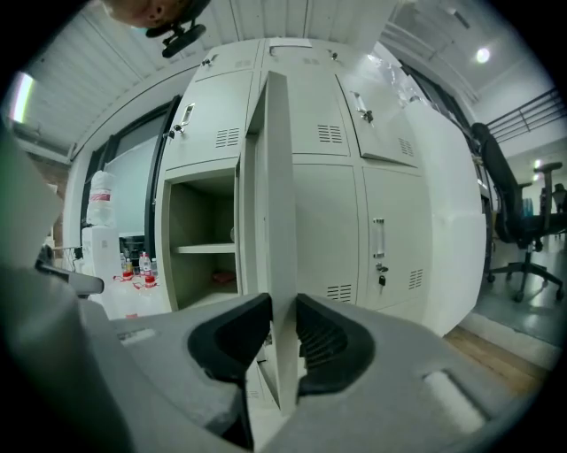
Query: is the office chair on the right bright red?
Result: No, the chair on the right is black.
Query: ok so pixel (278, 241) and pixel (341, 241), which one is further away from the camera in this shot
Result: Pixel (341, 241).
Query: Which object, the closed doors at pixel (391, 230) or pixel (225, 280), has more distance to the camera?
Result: Pixel (225, 280).
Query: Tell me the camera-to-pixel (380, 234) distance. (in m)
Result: 0.322 metres.
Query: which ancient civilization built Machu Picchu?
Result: The Inca
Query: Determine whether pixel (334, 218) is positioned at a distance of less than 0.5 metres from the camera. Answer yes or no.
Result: Yes.
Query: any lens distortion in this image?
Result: Yes, it's a strong fisheye view with curved lines and dark corners.
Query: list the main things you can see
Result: Gripper jaws, metal lockers with one door open, a water dispenser, some bottles and a black office chair.
